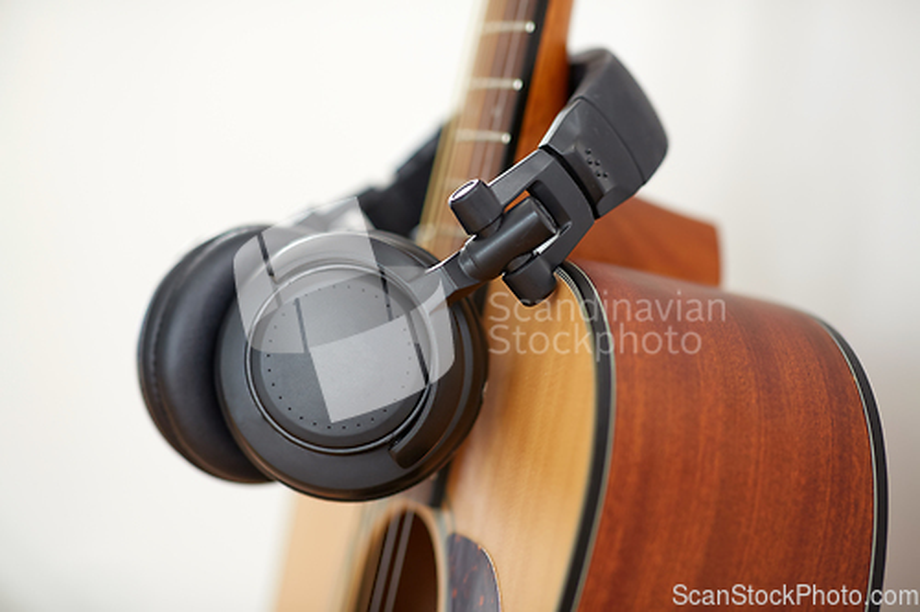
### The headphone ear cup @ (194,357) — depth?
24.6 centimeters or so.

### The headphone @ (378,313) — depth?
21.4 centimeters or so.

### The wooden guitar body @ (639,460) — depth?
20.5 centimeters or so.

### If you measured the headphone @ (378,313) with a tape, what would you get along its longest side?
Looks like 19.1 centimeters.

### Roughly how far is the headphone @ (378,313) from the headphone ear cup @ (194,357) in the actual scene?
Roughly 8.0 centimeters in a straight line.

